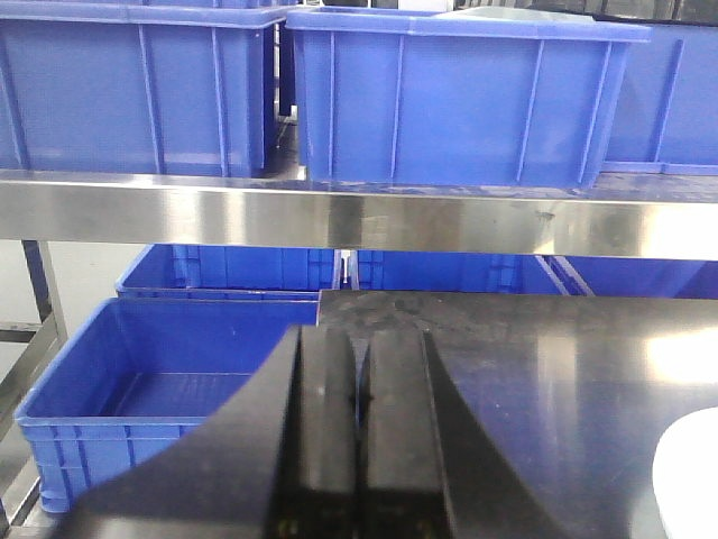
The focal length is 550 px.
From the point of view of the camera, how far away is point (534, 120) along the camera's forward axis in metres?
0.563

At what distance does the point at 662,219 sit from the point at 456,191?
0.198m

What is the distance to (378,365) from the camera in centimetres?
10.1

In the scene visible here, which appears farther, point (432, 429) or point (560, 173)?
point (560, 173)

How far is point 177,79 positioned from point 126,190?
0.117m

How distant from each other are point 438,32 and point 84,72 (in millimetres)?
334

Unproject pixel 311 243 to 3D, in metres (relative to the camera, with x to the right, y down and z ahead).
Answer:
(-0.032, -0.003, 0.544)

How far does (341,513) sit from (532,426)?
35.5 cm

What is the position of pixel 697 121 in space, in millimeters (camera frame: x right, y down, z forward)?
(424, -149, 664)

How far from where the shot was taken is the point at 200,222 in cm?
53.4

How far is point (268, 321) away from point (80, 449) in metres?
0.379

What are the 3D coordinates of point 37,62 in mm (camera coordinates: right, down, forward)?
(-285, -171, 518)

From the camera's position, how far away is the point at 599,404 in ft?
1.362

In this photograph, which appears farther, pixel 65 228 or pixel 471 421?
pixel 65 228

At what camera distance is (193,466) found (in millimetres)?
68

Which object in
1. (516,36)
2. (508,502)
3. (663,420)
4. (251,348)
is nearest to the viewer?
(508,502)

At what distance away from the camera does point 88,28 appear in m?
0.504

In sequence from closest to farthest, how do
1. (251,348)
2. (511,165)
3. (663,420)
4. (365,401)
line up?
1. (365,401)
2. (663,420)
3. (511,165)
4. (251,348)

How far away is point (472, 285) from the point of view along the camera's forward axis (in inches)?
53.06

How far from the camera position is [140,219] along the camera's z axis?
1.747 feet

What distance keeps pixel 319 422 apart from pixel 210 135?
19.71 inches

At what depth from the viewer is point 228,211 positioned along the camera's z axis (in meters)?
0.530

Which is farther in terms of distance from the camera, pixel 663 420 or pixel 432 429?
pixel 663 420
